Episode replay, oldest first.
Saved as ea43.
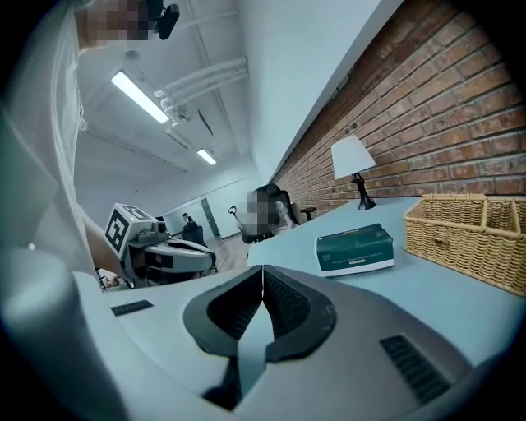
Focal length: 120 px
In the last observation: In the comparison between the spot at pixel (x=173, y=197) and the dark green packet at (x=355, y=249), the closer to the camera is the dark green packet at (x=355, y=249).
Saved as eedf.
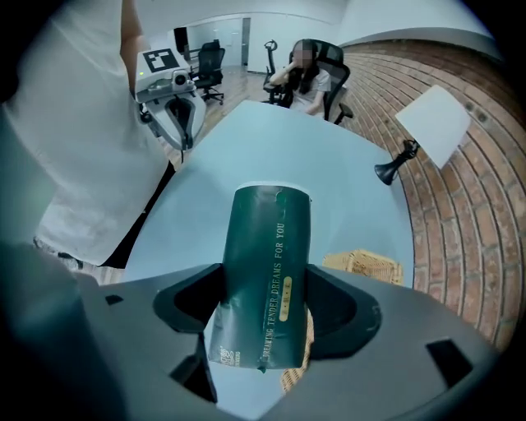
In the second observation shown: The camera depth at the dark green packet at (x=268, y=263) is 0.08 metres.
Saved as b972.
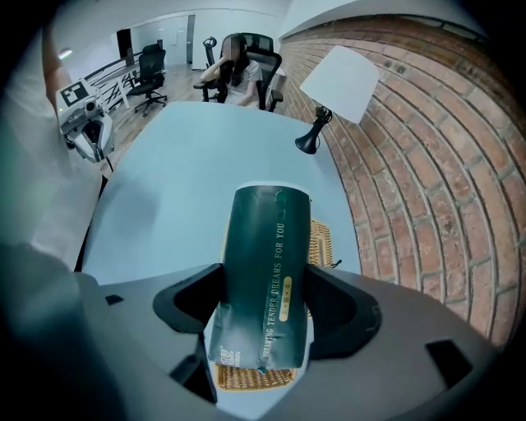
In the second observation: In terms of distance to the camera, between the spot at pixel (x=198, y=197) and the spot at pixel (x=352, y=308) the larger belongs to the spot at pixel (x=198, y=197).
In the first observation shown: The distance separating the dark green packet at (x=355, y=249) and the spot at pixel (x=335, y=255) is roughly 0.04 metres.
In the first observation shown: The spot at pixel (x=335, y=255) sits 0.23 metres from the camera.
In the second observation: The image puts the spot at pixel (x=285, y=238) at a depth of 0.08 metres.
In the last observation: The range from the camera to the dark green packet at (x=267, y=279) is 0.07 metres.
